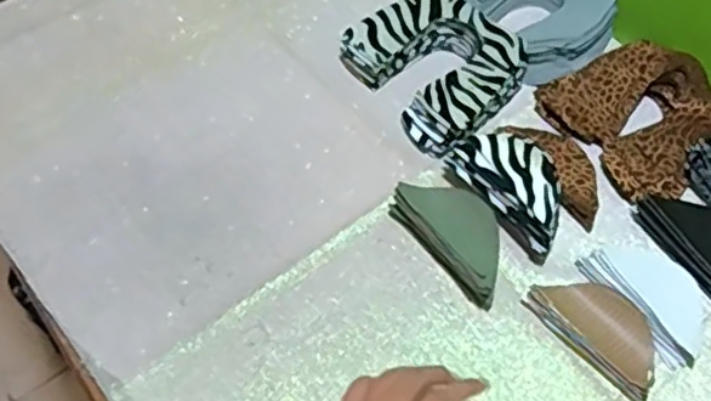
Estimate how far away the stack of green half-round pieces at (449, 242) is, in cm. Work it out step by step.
Endpoints: (396, 185), (494, 290)
Actual size ≈ 12.3 cm
Size in pixels = √((494 - 396)² + (290 - 185)²) = 144 px
Focal length ≈ 760 px
Depth = focal length · actual size / size in pixels = 760 · 12.3 / 144 = 64.9 cm
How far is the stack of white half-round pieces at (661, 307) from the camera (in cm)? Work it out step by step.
Endpoints: (588, 253), (693, 366)
Actual size ≈ 13.1 cm
Size in pixels = √((693 - 588)² + (366 - 253)²) = 154 px
Depth = focal length · actual size / size in pixels = 760 · 13.1 / 154 = 64.6 cm
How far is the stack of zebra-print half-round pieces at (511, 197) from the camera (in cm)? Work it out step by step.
Endpoints: (457, 142), (553, 246)
Actual size ≈ 12.5 cm
Size in pixels = √((553 - 457)² + (246 - 142)²) = 142 px
Depth = focal length · actual size / size in pixels = 760 · 12.5 / 142 = 66.9 cm
